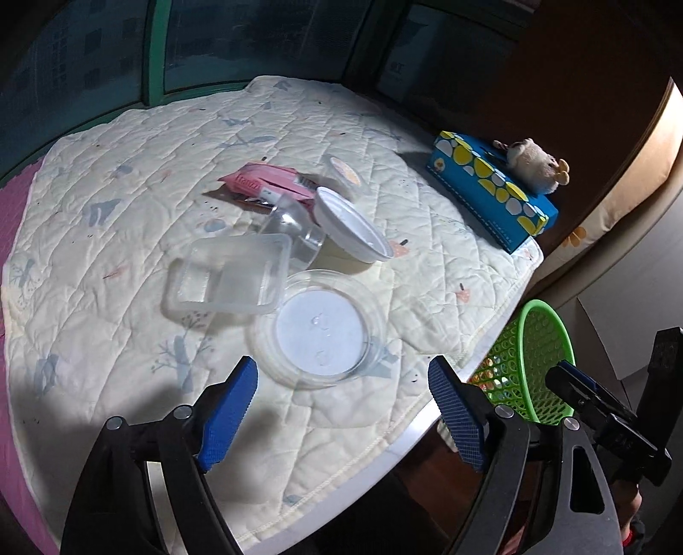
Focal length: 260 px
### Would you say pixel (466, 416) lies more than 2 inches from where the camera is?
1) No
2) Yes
2

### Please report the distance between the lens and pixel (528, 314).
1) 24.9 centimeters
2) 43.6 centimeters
2

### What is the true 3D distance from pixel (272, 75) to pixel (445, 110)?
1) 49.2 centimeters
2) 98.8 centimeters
1

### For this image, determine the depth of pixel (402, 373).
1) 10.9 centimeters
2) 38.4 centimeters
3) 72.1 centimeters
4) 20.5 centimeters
4

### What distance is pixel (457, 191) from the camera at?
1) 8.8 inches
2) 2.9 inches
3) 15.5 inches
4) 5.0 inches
3

